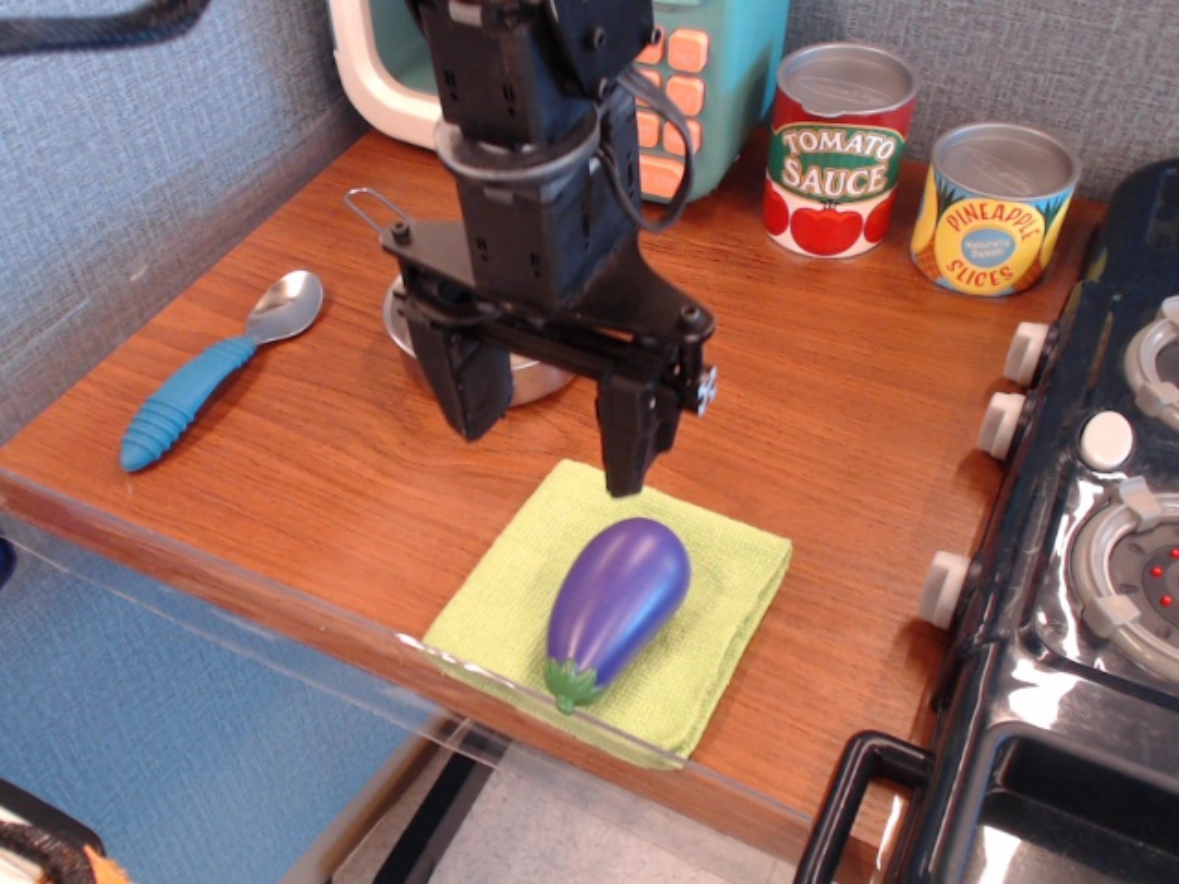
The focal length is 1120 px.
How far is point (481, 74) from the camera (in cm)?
25.3
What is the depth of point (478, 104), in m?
0.259
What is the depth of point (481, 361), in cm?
34.3
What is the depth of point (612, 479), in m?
0.323
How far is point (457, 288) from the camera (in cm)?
32.6
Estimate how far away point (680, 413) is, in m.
0.324
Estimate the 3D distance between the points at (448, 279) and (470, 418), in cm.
4.7
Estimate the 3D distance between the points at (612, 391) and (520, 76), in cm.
8.5
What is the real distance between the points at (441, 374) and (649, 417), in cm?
7.0
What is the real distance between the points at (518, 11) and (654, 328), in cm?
8.3
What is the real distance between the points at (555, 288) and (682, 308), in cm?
3.3
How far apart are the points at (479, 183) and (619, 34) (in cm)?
4.9
